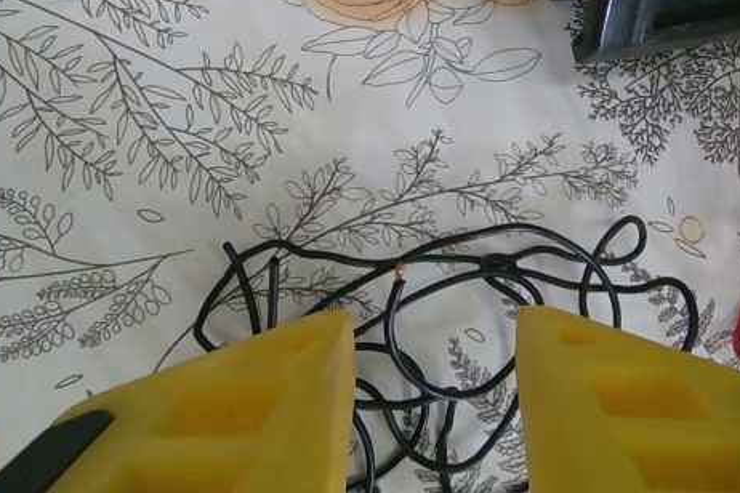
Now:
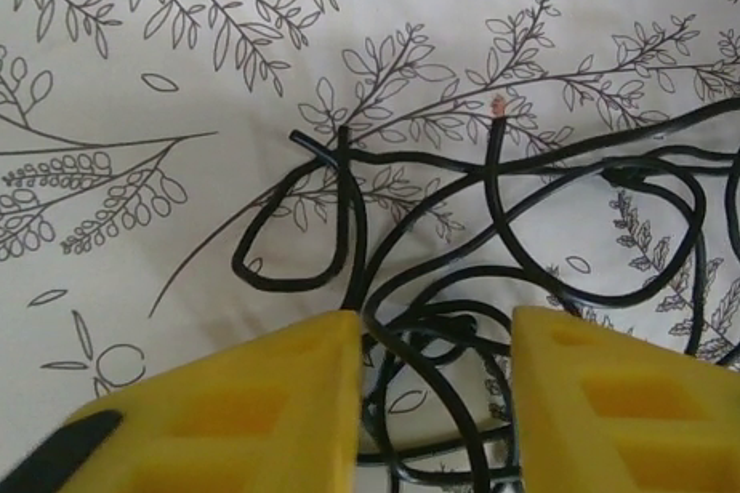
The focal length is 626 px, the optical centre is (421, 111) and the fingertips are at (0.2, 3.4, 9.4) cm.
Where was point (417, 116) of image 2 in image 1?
[343, 227]
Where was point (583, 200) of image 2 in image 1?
[476, 284]
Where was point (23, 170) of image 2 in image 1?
[51, 287]
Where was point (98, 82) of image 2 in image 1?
[106, 218]
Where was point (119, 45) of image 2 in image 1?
[121, 190]
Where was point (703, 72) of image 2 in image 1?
[570, 177]
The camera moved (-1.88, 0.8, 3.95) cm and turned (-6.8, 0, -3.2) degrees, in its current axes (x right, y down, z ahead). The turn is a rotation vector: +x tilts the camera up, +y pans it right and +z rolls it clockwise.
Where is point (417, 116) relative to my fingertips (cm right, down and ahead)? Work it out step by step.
In image 1: (343, 227)
Lens distortion: small
With the camera's turn undone = (343, 227) rotated by (6.8, 0, 3.2) degrees = (340, 147)
Disparity in x = 340 - 417 = -77 px
Pixels from centre = 340 - 421 = -81 px
Depth = (focal length · move right - pixels from centre · move ahead) / disparity = (626 · (-1.88) - (-81) · 3.95) / (-77) = (-1176.88 - (-319.95)) / (-77) = -856.93 / (-77) = 11.1 cm
Right of the camera = (x - centre x) · depth / focal length = (417 - 421) · 11.1 / 626 = -0.1 cm
Down from the camera = (y - centre y) · depth / focal length = (116 - 111) · 11.1 / 626 = 0.1 cm
Offset = (right, down, depth) - fingertips = (-0.1, 0.1, 11.1) - (0.2, 3.4, 9.4) = (-0.3, -3.3, 1.7) cm
Would closing now pinch that exact spot? no
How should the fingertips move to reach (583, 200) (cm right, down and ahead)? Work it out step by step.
In image 1: (476, 284)
Lens distortion: small
With the camera's turn undone = (476, 284) rotated by (6.8, 0, 3.2) degrees = (467, 209)
Disparity in x = 467 - 583 = -116 px
Pixels from centre = 467 - 421 = 46 px
Depth = (focal length · move right - pixels from centre · move ahead) / disparity = (626 · (-1.88) - 46 · 3.95) / (-116) = (-1176.88 - 181.7) / (-116) = -1358.58 / (-116) = 11.7 cm
Right of the camera = (x - centre x) · depth / focal length = (583 - 421) · 11.7 / 626 = 3.0 cm
Down from the camera = (y - centre y) · depth / focal length = (200 - 111) · 11.7 / 626 = 1.7 cm
Offset = (right, down, depth) - fingertips = (3.0, 1.7, 11.7) - (0.2, 3.4, 9.4) = (2.8, -1.7, 2.3) cm
Would closing now pinch that exact spot? no
